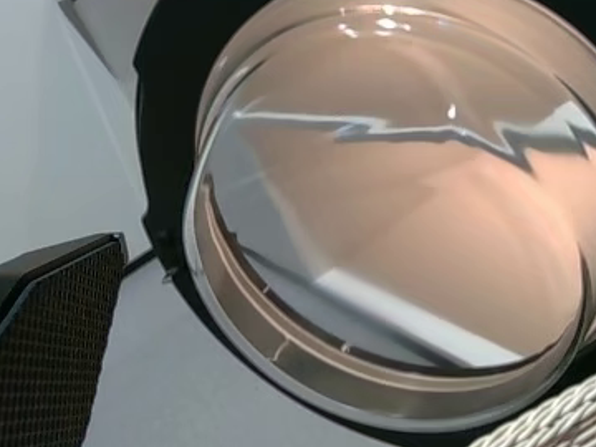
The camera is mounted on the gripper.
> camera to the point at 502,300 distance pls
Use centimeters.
37.3 centimetres.
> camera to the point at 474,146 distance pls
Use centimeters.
33.7 centimetres.
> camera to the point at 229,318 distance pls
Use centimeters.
42.4 centimetres.
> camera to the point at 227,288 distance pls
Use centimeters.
43.1 centimetres.
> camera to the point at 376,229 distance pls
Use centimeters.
39.2 centimetres.
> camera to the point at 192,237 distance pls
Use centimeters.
39.9 centimetres.
